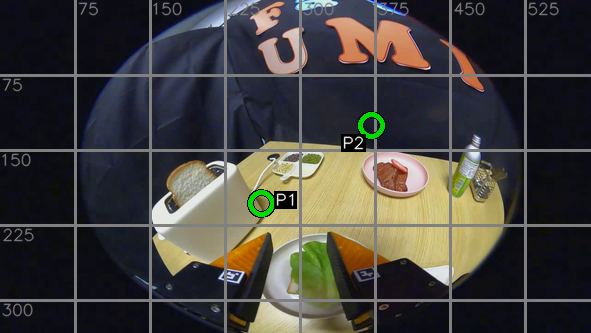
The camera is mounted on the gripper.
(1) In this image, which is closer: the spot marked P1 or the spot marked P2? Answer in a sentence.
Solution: The spot marked P1 sits closer.
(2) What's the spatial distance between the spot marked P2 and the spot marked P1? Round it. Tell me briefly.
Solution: Looks like 0.56 meters.
